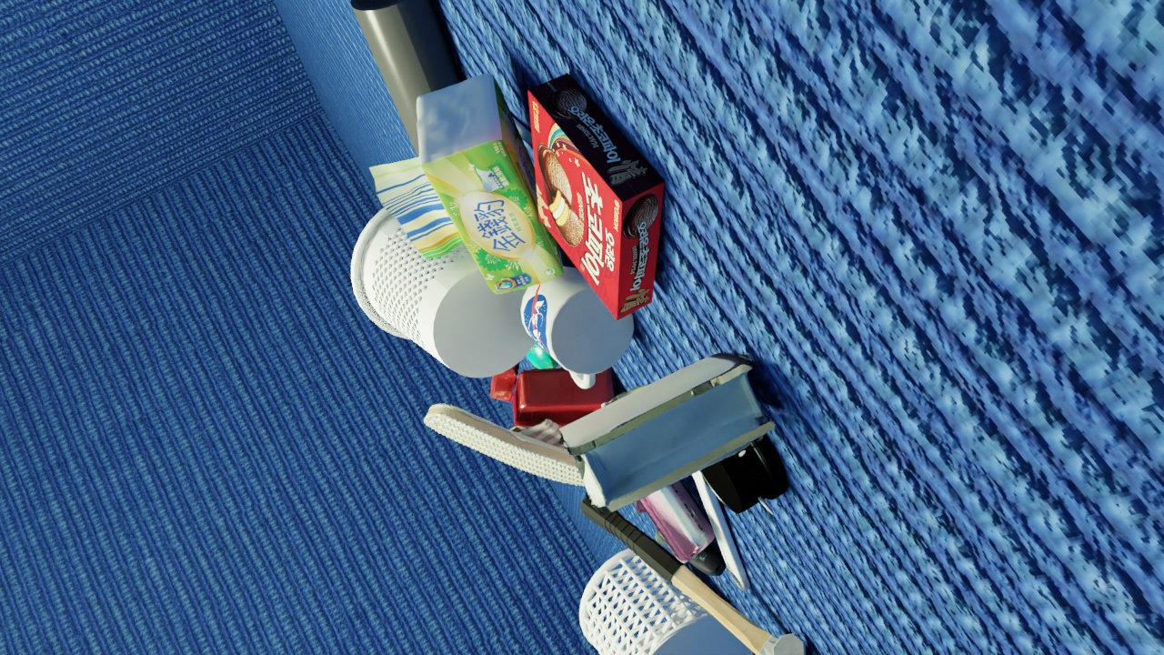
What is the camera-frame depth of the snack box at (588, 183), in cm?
67.7
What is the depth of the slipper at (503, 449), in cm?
108.6
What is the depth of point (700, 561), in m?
1.06
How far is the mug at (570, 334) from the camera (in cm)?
87.0
